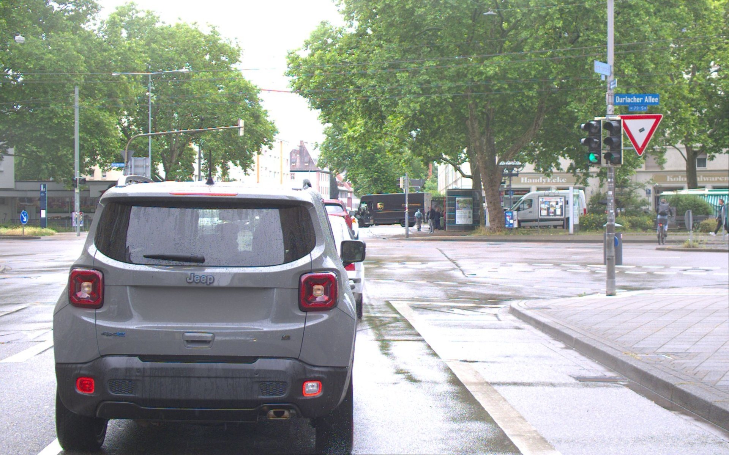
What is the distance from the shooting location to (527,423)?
9318mm

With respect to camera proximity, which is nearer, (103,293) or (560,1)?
(103,293)

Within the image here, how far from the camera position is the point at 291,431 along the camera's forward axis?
7047mm

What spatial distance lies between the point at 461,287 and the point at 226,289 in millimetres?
19024

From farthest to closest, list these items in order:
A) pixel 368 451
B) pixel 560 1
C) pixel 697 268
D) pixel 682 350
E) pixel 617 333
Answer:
pixel 560 1 → pixel 697 268 → pixel 617 333 → pixel 682 350 → pixel 368 451

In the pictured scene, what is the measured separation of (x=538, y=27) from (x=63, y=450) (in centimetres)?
6700

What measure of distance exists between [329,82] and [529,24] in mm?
12741

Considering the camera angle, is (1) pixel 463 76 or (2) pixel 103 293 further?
(1) pixel 463 76

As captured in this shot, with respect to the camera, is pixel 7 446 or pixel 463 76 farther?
pixel 463 76

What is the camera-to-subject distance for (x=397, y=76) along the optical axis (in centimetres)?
6477

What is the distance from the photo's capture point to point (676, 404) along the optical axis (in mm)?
10555

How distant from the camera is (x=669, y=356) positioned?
505 inches

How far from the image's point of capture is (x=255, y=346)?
7.06m

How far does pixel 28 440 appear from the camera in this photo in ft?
27.4

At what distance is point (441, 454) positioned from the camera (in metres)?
8.18

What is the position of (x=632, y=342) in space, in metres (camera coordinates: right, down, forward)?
(2.92, 1.29, 14.07)

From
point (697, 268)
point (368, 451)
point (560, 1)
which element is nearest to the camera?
point (368, 451)

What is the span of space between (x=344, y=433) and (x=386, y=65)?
189ft

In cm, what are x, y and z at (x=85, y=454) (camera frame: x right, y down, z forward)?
(-154, 129, 726)

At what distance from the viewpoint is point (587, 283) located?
88.8ft

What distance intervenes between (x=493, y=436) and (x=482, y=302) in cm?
1324

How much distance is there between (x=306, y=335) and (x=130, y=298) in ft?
3.19

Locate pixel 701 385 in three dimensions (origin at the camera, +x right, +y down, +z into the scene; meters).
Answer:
(2.80, 1.33, 10.75)
